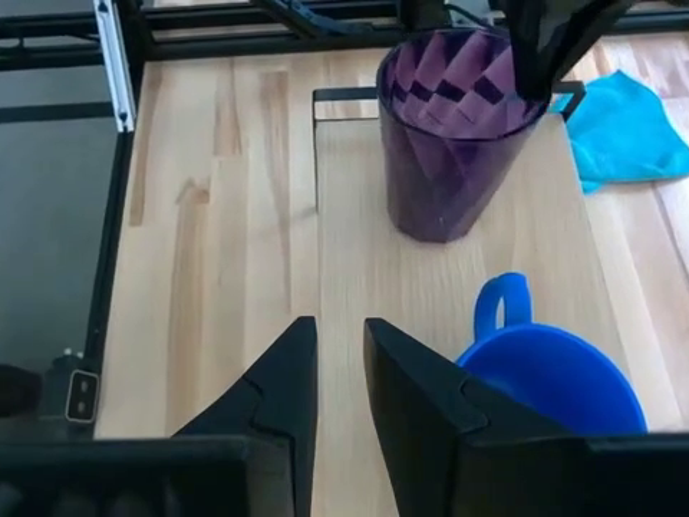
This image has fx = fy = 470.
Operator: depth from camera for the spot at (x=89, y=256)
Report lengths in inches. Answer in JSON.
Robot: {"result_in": 55.1}
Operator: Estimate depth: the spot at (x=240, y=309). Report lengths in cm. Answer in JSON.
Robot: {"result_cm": 46.8}
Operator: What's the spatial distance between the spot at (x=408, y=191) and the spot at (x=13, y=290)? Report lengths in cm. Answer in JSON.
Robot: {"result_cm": 150.4}
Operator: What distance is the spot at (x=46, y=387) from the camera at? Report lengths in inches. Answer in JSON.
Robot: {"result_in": 15.0}
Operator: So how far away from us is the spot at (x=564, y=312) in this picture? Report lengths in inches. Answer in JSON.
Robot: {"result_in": 12.8}
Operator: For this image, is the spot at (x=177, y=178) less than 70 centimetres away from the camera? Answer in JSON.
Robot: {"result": true}
